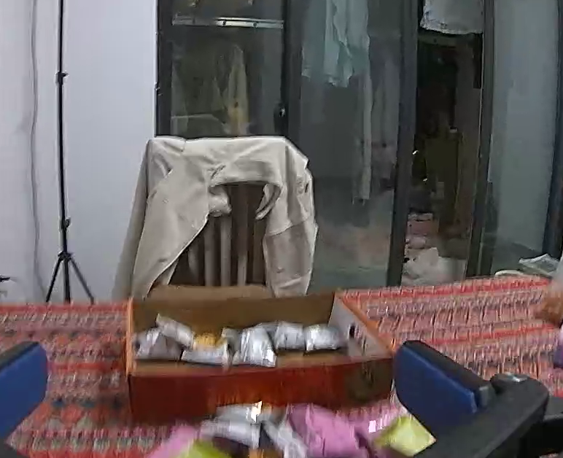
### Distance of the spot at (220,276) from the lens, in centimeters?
165.7 cm

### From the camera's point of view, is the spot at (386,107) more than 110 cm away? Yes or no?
yes

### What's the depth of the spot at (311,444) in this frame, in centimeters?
52.8 cm

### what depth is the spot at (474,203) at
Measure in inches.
108.2 in

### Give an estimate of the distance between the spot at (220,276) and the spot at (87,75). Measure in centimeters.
94.9 cm

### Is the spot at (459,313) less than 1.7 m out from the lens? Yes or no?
yes

